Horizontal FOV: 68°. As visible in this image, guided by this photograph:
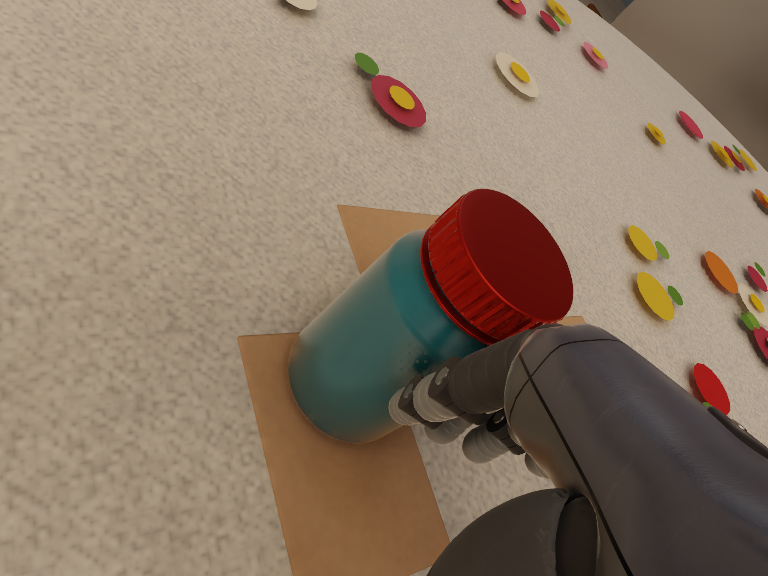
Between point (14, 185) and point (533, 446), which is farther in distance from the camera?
point (14, 185)

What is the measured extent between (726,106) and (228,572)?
7.300ft

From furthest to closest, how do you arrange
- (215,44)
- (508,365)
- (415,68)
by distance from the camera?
(415,68) → (215,44) → (508,365)

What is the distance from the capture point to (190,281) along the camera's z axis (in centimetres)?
28.3

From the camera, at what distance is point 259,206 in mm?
335

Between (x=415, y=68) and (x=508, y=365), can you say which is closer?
(x=508, y=365)

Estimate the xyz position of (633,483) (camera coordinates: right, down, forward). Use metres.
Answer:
(0.037, 0.029, 0.084)

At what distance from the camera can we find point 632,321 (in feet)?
1.72

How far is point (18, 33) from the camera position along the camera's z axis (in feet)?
0.98

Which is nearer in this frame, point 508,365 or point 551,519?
point 551,519

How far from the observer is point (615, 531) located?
0.08 metres

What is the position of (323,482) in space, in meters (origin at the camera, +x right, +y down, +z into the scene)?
(-0.029, 0.092, 0.269)

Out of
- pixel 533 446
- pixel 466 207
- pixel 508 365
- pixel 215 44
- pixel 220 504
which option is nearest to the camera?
pixel 533 446

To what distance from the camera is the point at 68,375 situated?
230 millimetres

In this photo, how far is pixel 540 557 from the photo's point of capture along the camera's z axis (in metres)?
0.09

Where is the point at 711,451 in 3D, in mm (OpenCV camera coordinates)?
(49, 24, 85)

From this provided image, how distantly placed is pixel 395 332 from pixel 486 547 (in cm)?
12.9

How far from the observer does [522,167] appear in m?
0.55

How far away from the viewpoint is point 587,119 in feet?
2.38

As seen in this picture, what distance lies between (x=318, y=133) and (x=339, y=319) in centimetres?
19.6

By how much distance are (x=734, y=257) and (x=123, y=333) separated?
0.80 meters

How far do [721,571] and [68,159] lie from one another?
0.994 ft

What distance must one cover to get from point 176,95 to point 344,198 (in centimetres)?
11.9
